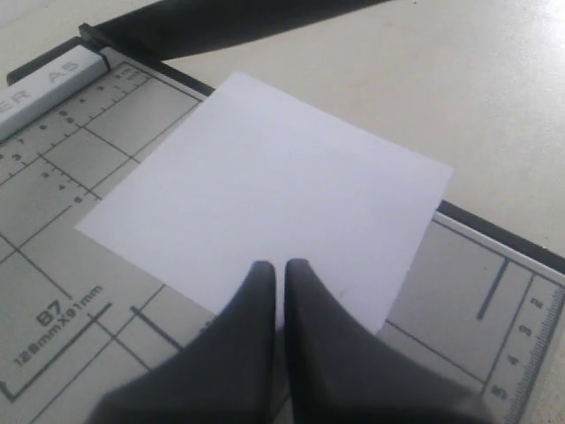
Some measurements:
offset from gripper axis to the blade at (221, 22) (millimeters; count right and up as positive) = -24, +74
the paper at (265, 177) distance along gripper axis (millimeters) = 66
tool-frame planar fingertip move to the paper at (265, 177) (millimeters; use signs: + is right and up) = -8, +16
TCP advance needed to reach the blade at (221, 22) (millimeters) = 77
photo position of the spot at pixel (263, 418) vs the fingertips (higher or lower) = lower
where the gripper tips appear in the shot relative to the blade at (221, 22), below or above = below
